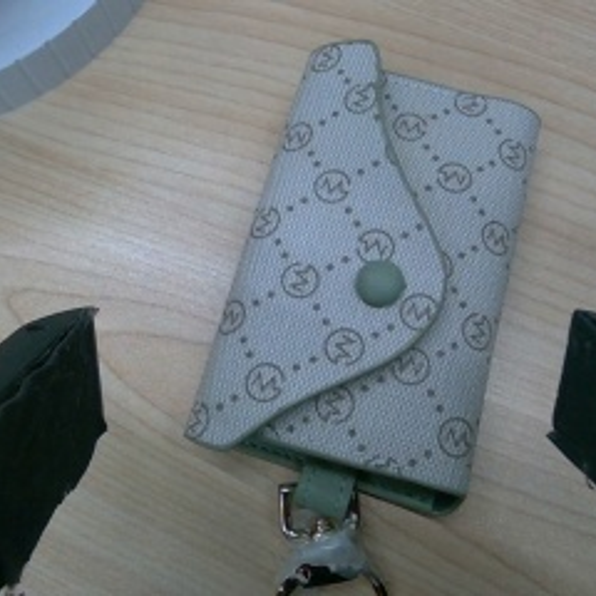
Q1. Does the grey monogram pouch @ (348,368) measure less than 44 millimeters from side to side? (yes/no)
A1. no

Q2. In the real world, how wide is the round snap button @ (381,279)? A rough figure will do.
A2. Best guess: 11 millimeters.

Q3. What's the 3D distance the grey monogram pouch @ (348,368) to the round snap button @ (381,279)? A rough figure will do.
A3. 21 millimeters or so.

